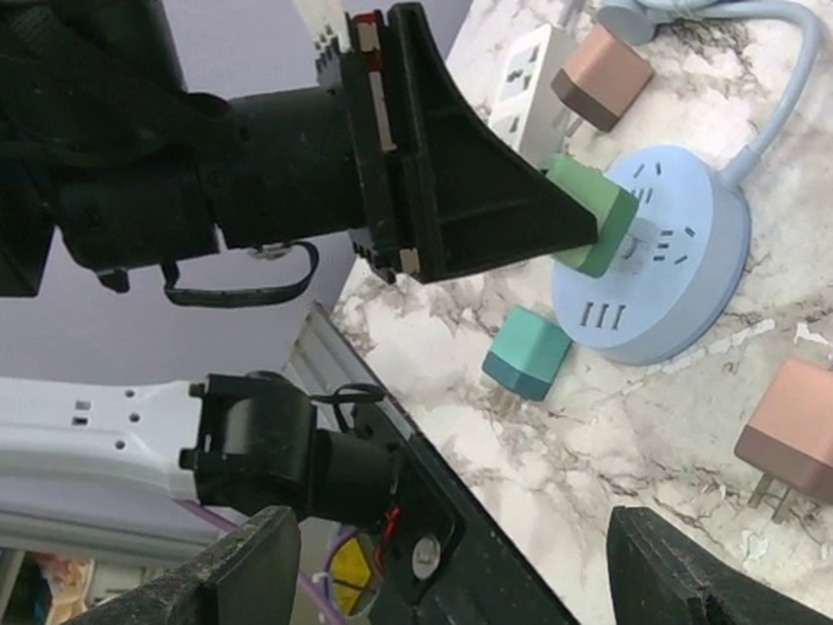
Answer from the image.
The side of the gripper that the round blue socket hub near column 636, row 312 is on is the right.
Distance from the claw tips to the green plug near column 574, row 176 is estimated at twenty-four centimetres.
Along the gripper's pointing direction, the round blue socket hub near column 636, row 312 lies ahead of the fingertips by twenty centimetres.
